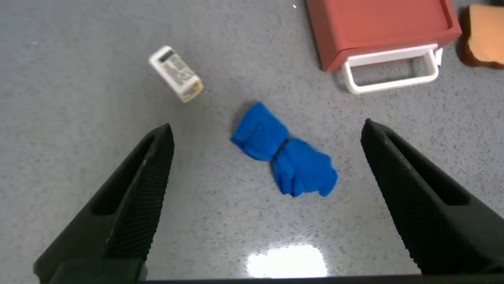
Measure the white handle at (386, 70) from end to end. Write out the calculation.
Actual size ≈ 15.3 cm
Edges: (344, 77), (436, 63)
Size in the image = √((436 − 344)² + (77 − 63)²) = 93 px
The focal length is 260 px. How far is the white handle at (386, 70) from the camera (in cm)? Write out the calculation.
Depth = focal length × actual size ÷ size in the image = 260 × 15.3 ÷ 93 = 42.8 cm
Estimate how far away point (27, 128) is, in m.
0.406
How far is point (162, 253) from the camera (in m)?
0.379
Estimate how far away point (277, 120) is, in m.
0.388
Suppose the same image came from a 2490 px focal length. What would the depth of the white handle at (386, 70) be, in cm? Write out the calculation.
Depth = focal length × actual size ÷ size in the image = 2490 × 15.3 ÷ 93 = 409.6 cm
